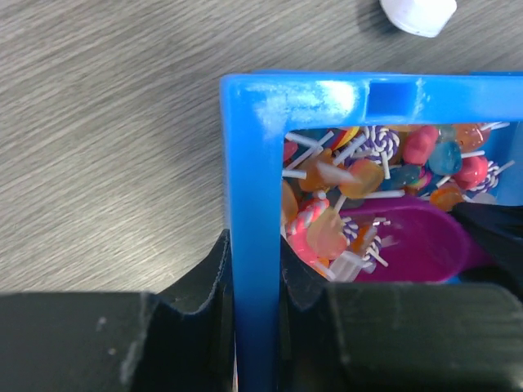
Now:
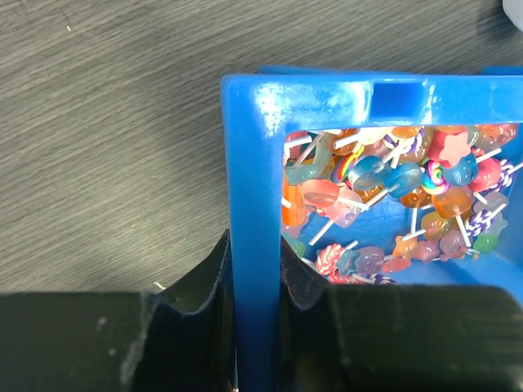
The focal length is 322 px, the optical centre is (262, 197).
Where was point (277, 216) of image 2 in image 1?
moved
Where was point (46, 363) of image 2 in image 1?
on the gripper
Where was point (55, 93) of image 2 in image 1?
out of view
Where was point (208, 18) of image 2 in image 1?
[38, 39]
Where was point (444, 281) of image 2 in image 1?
hidden
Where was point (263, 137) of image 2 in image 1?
moved
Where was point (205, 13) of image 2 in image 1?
[33, 34]
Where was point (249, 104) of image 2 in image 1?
moved
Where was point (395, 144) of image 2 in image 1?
hidden
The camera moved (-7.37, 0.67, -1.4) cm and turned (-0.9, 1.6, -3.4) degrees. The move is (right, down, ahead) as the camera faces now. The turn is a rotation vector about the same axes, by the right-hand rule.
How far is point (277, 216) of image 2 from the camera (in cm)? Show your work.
In image 1: it moved, so can't triangulate
Depth by eye ≈ 8.2 cm
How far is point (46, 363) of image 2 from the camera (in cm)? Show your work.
In image 1: it moves with the camera, so can't triangulate
Depth by eye ≈ 3.0 cm
